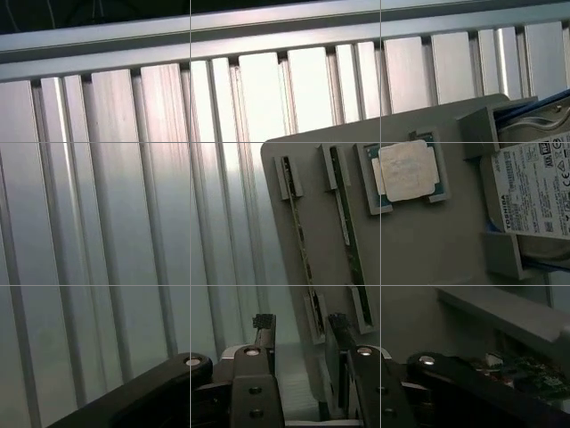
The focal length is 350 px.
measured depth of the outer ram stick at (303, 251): 27 centimetres
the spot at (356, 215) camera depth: 28 centimetres
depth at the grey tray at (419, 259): 28 centimetres
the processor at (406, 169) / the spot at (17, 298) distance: 33 centimetres
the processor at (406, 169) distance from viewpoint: 27 centimetres
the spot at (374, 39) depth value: 29 centimetres
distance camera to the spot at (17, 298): 28 centimetres
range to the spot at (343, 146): 28 centimetres
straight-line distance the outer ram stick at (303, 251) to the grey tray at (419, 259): 9 centimetres
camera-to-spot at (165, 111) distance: 28 centimetres
